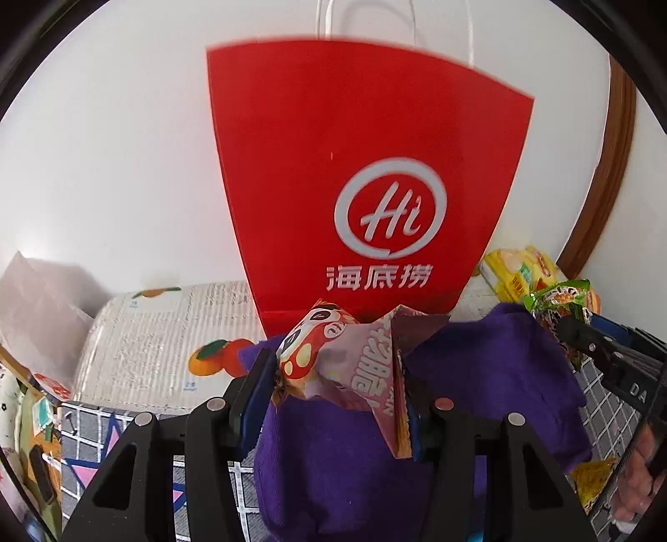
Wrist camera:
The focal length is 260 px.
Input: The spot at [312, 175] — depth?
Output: It's roughly 0.15 meters from the lens.
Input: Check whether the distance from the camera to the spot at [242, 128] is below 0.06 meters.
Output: no
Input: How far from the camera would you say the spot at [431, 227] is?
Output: Approximately 0.18 meters.
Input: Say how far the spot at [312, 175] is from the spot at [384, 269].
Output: About 0.10 meters apart.
